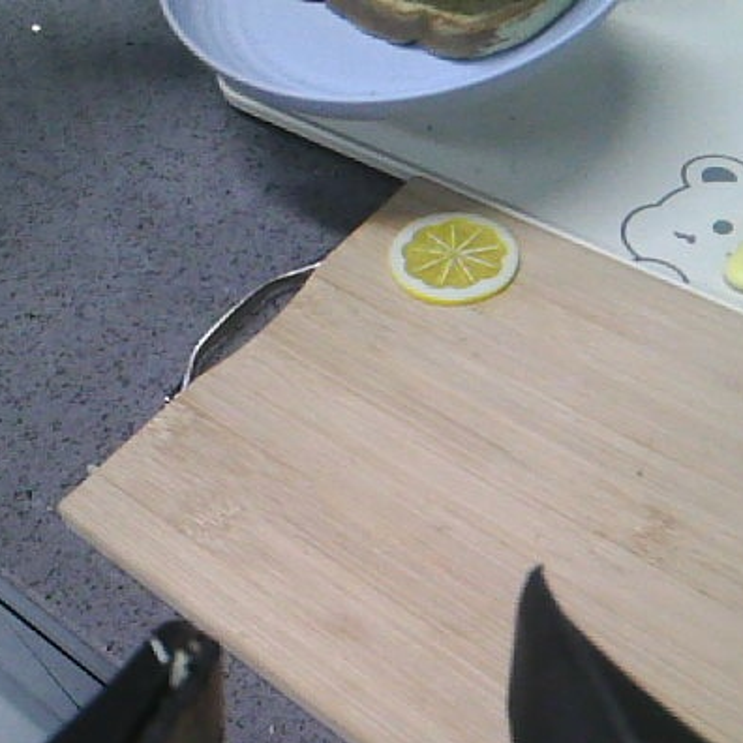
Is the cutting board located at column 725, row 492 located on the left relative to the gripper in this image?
nope

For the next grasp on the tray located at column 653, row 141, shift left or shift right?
Pretty sure it's right.

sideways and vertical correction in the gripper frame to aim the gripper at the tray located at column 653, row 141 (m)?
The gripper should go 0.157 m right and 0.041 m up.

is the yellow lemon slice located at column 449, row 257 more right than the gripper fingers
yep

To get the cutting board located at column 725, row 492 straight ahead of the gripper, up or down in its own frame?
Move down.

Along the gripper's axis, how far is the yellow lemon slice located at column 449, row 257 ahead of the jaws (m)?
Around 0.320 m forward.

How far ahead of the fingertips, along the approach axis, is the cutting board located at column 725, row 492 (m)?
0.214 m from the fingertips.

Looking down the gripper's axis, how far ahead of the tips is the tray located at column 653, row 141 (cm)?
40.9 cm from the fingertips.

